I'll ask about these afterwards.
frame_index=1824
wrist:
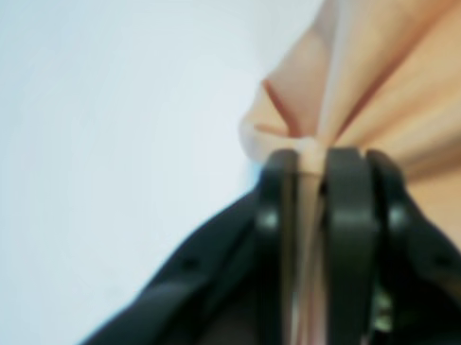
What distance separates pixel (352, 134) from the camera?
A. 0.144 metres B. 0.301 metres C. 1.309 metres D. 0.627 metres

A

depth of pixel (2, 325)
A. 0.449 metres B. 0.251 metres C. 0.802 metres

B

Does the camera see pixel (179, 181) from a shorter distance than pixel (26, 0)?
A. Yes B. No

A

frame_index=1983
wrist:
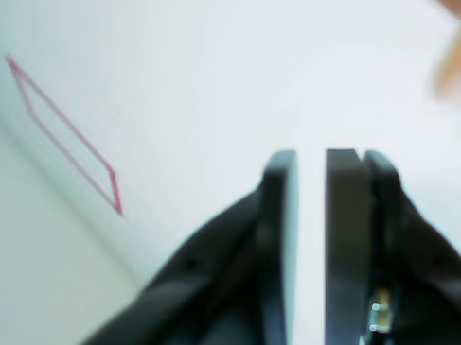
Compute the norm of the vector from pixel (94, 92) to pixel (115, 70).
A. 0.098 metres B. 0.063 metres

B

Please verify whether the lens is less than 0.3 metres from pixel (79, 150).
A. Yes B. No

B

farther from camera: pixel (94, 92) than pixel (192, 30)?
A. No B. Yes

B

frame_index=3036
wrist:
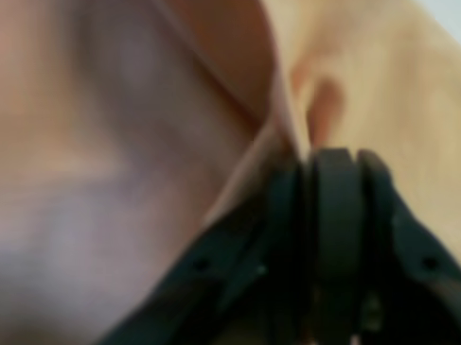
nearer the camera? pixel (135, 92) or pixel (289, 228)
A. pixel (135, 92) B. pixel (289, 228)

B

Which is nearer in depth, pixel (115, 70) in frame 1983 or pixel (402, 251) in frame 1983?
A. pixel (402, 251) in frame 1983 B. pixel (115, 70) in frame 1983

A

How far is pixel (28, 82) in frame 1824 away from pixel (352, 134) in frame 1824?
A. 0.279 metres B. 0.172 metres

B

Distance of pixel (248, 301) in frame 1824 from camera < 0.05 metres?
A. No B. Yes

A

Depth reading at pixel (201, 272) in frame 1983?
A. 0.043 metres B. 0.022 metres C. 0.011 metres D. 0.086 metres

D

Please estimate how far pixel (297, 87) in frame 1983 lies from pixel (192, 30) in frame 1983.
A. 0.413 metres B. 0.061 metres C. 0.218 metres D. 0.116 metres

B

